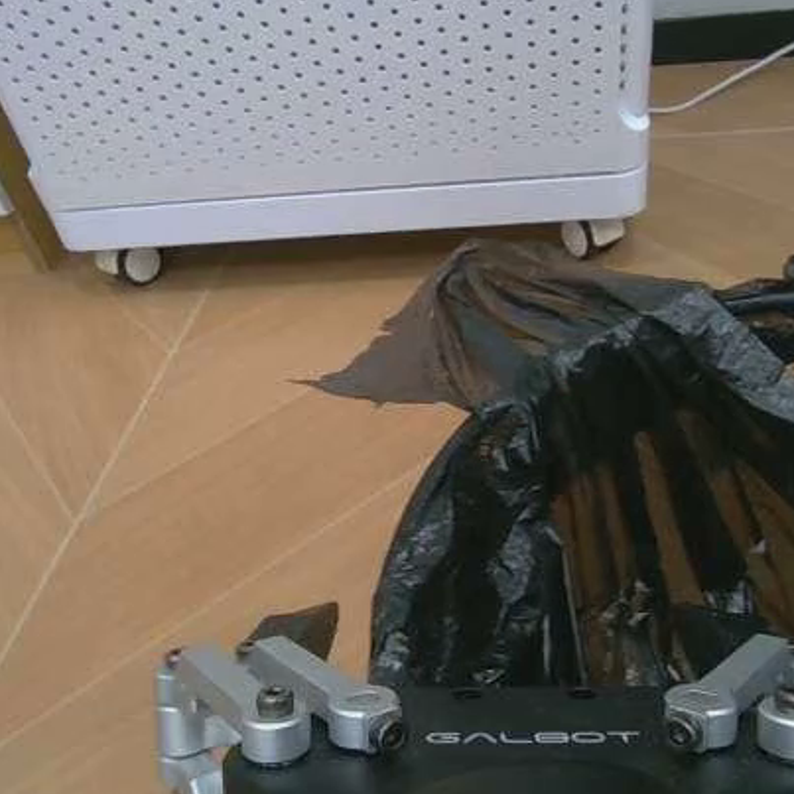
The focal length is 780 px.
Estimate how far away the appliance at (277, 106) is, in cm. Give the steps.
Physical span ~ 55.3 cm
Edge pixels: (2, 106), (647, 106)
Span in the image = 647 - 2 = 645 px
Distance = focal length * physical span / span in the image = 780 * 55.3 / 645 = 66.9 cm
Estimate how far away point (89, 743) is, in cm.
44.0
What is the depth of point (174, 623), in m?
0.492
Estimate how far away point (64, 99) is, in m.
0.660
